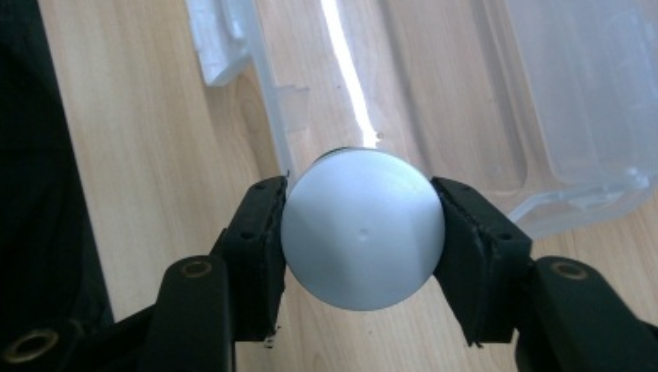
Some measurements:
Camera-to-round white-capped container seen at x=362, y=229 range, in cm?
Around 8.7 cm.

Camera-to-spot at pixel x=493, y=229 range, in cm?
Around 7.5 cm.

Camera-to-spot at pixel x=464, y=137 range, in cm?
Around 28.4 cm.

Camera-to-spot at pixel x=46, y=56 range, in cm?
Around 33.3 cm.

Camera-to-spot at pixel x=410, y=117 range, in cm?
Around 28.1 cm.

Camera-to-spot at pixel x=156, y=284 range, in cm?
Around 26.4 cm.

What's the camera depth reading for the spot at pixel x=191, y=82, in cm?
27.1 cm.

